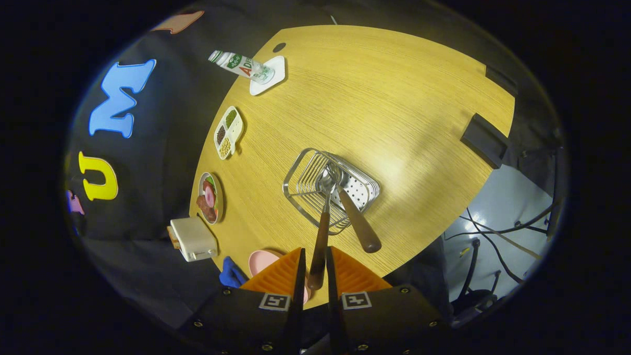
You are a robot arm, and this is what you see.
more remote of the surface at (454, 177) and the surface at (343, 270) ... The surface at (454, 177)
line length the surface at (454, 177) to the surface at (262, 228) ... 41.5 cm
the surface at (216, 230) depth value ... 54.3 cm
